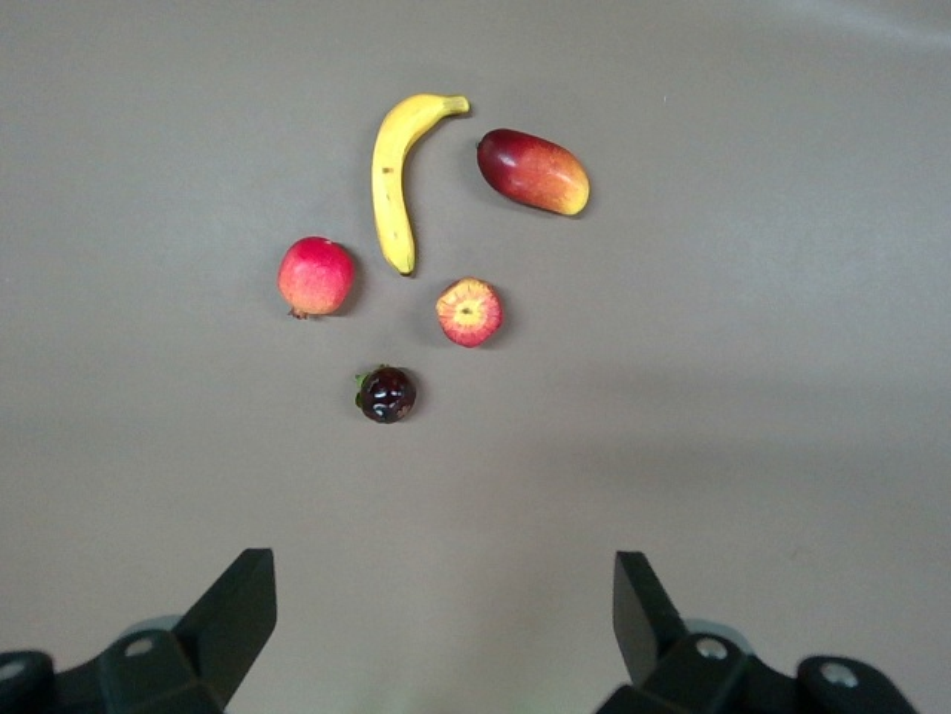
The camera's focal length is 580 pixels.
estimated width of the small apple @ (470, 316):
2.6 inches.
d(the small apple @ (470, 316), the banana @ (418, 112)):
8.5 inches.
